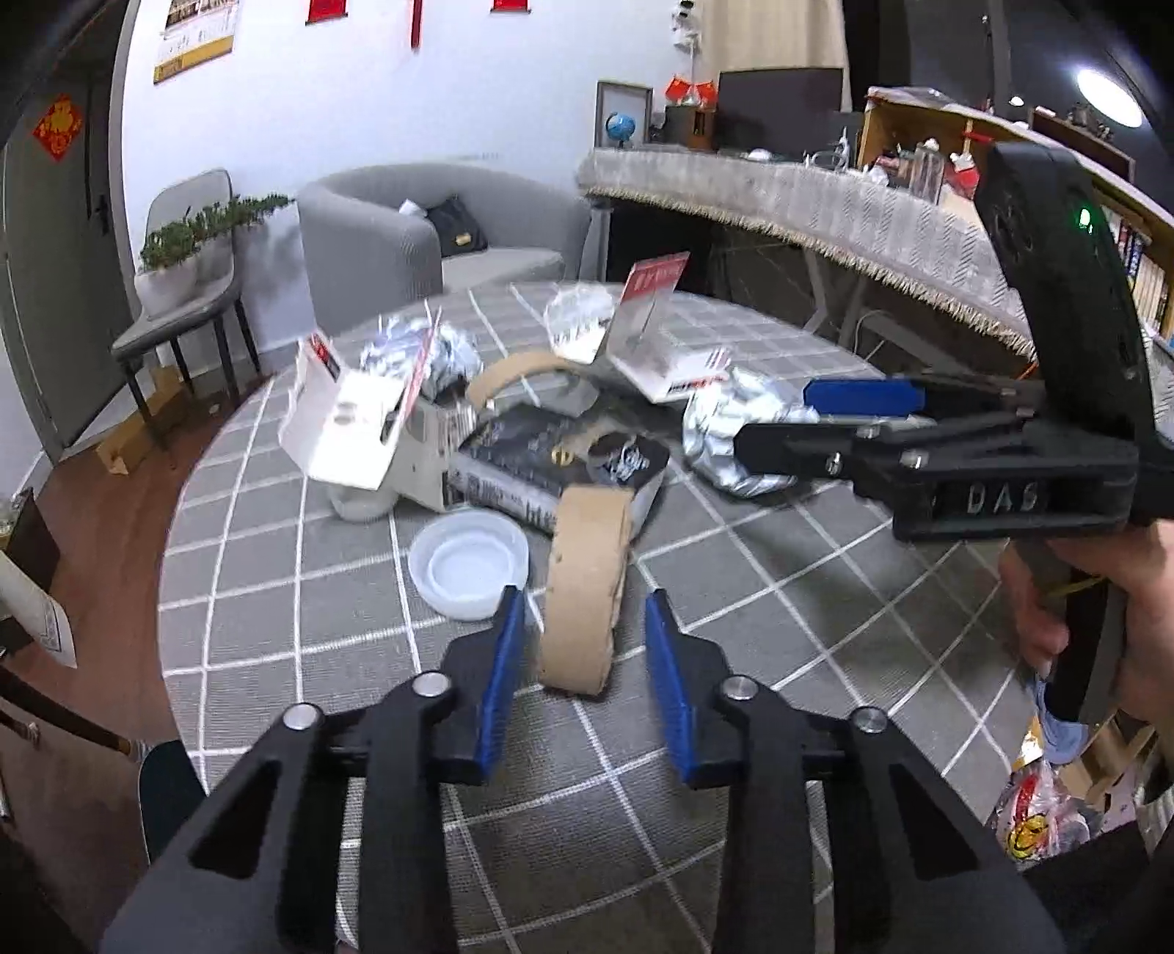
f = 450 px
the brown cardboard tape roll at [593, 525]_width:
0.018 m
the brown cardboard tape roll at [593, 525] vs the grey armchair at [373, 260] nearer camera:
the brown cardboard tape roll
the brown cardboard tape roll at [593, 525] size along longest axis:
0.058 m
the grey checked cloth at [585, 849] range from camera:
0.085 m
